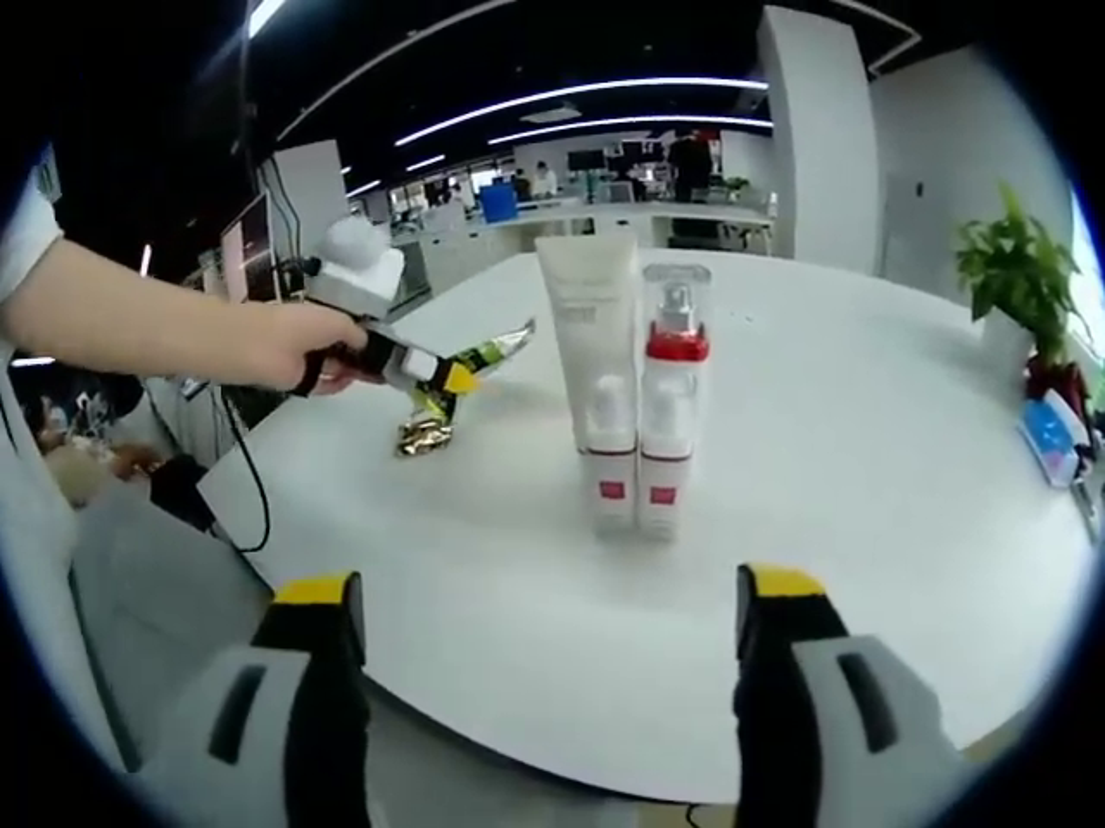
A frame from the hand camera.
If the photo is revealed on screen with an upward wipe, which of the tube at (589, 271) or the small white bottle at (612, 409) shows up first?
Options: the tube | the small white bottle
the small white bottle
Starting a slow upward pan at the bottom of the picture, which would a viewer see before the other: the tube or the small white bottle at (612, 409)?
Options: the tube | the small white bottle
the small white bottle
